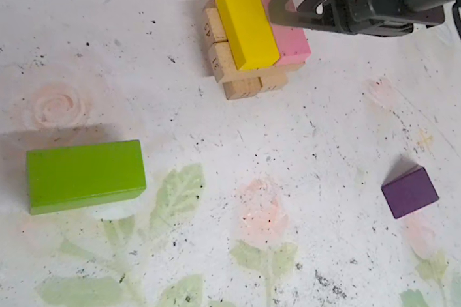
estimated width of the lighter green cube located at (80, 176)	32 mm
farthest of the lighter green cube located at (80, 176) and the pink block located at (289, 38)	the pink block
